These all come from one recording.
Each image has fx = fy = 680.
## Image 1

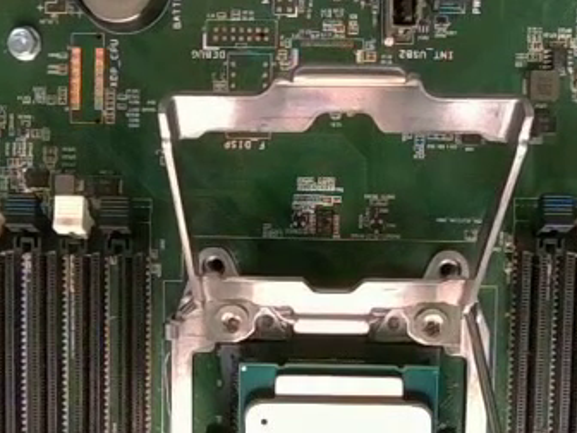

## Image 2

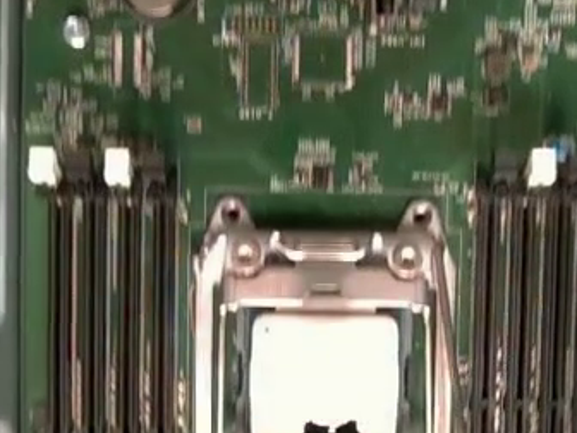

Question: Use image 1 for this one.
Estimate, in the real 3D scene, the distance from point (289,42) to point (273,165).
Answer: approx. 3.0 centimetres

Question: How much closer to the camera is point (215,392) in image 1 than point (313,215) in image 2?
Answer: 3.8 centimetres

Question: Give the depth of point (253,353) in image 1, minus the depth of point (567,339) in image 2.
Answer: -4.1 centimetres

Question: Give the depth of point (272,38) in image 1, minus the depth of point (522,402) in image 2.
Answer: -3.6 centimetres

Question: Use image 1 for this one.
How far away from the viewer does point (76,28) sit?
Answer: approx. 16.5 centimetres

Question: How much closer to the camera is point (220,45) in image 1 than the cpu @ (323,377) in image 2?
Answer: 3.1 centimetres

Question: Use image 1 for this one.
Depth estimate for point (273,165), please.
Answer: approx. 16.5 centimetres

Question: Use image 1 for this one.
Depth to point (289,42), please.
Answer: approx. 16.4 centimetres

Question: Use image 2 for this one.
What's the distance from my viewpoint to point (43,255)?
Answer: approx. 20.3 centimetres

